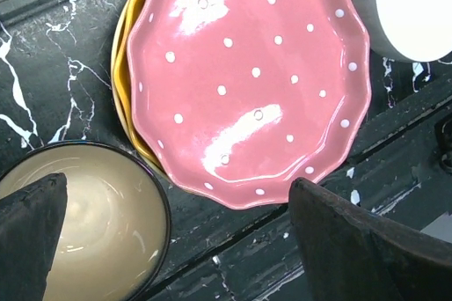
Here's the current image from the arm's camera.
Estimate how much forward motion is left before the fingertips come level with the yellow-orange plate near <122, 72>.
around 0.113 metres
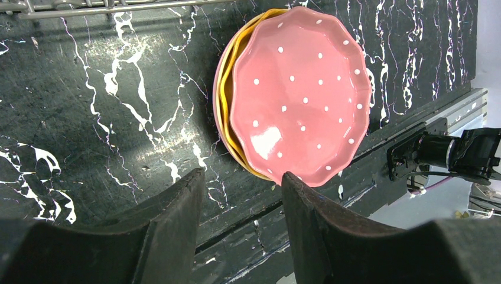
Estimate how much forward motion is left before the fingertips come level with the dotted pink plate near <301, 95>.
around 0.149 metres
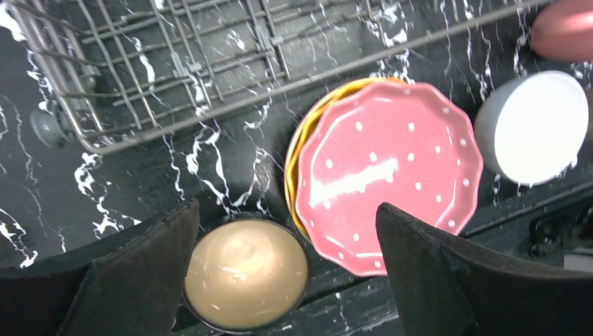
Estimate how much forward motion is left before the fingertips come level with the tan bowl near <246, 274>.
around 0.046 metres
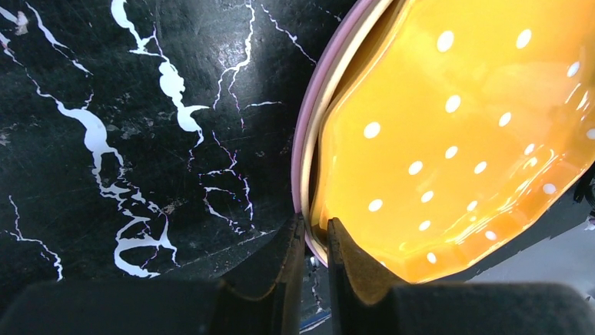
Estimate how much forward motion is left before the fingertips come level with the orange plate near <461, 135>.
around 0.044 metres
